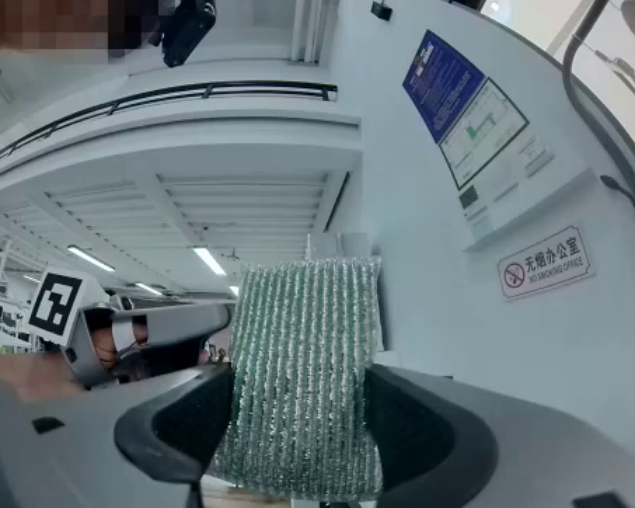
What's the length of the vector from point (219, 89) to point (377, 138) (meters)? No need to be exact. ~1.9 meters
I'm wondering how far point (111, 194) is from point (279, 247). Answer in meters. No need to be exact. ~2.5 meters
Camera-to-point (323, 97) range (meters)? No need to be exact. ~2.1 meters
